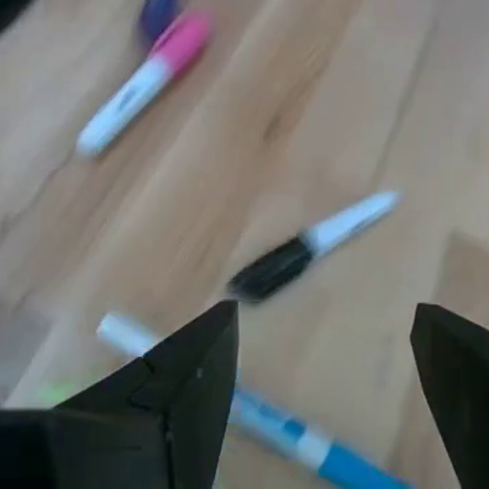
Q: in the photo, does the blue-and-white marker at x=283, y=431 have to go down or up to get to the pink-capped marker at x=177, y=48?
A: up
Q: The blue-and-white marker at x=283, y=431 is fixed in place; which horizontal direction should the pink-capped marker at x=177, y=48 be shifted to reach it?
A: right
